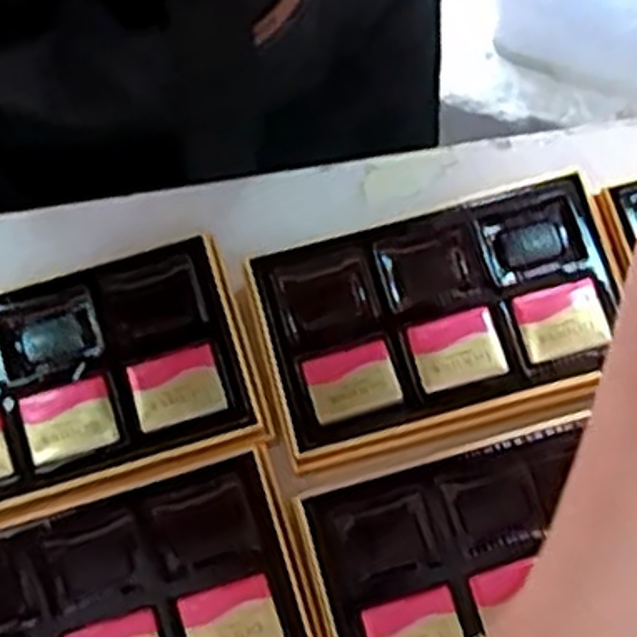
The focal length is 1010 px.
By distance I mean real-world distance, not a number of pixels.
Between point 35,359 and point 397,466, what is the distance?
175 mm

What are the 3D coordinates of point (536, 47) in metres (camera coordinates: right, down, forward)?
(0.222, -0.272, 1.051)

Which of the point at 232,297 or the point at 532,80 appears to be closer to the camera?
the point at 232,297

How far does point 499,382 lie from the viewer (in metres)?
0.452

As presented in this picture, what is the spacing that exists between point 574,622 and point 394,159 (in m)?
0.286

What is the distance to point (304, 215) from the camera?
528 millimetres

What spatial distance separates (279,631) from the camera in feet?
1.375

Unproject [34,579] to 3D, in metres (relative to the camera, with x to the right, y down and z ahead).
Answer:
(-0.124, 0.114, 0.442)

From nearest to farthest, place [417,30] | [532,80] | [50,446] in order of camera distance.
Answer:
[50,446] → [417,30] → [532,80]

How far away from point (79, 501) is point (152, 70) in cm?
18.5

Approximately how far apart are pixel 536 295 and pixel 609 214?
0.056 metres

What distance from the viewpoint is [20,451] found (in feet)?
1.503

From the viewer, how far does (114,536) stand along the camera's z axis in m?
0.443

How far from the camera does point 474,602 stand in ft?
1.369

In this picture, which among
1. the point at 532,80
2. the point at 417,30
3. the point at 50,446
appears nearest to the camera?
the point at 50,446

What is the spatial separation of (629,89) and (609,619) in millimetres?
823

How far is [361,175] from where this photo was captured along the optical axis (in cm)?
52.7

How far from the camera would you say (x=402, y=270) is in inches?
18.79

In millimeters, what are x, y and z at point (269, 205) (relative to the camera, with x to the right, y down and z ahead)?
(-24, -57, 532)

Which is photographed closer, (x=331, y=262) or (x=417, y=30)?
(x=331, y=262)

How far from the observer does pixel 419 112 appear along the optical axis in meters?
0.669

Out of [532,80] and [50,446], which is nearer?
[50,446]

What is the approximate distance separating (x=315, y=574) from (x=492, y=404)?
109mm
